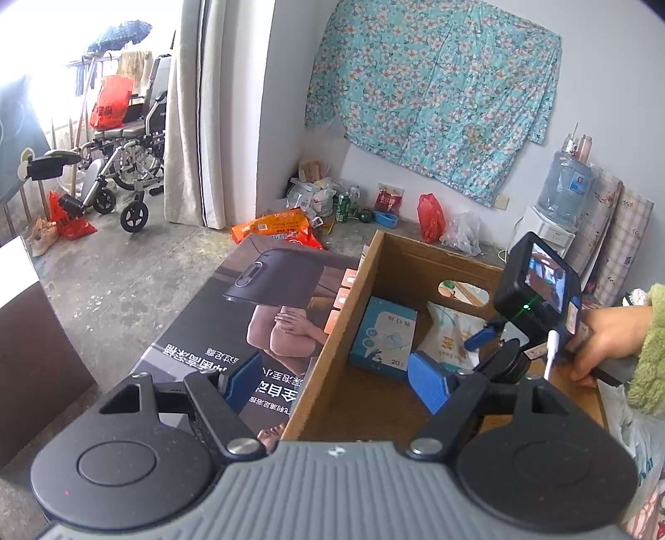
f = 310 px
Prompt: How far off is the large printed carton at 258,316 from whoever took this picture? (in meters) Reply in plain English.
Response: From where the picture was taken, the large printed carton at 258,316 is about 0.440 m away.

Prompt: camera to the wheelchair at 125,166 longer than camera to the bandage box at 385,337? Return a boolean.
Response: true

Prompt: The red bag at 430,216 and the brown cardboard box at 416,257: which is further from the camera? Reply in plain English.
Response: Of the red bag at 430,216 and the brown cardboard box at 416,257, the more distant from the viewpoint is the red bag.

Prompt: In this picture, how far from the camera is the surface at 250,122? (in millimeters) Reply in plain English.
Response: Looking through the camera, the surface at 250,122 is about 1075 mm away.

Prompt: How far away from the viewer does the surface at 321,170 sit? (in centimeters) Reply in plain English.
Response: The range from the camera to the surface at 321,170 is 160.4 cm.

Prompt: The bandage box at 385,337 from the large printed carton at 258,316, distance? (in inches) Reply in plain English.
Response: The distance of the bandage box at 385,337 from the large printed carton at 258,316 is about 7.6 in.

